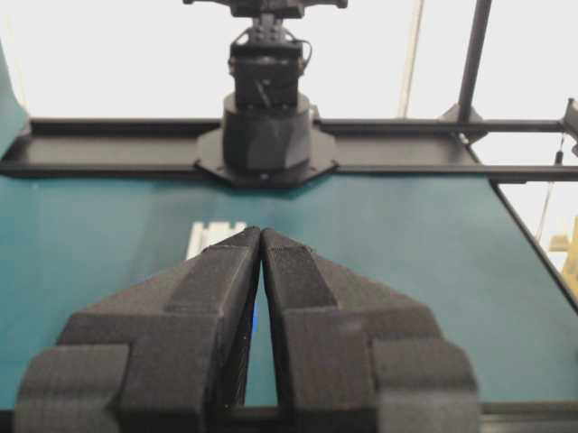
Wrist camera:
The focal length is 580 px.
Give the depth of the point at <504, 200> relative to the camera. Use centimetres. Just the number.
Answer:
77.0
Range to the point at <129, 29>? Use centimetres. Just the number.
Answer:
130.0
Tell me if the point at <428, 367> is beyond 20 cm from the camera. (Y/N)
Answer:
N
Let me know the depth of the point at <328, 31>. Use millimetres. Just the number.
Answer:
1354
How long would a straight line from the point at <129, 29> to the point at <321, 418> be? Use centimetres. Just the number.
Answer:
134.9
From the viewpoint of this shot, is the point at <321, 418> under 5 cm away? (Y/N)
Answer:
N
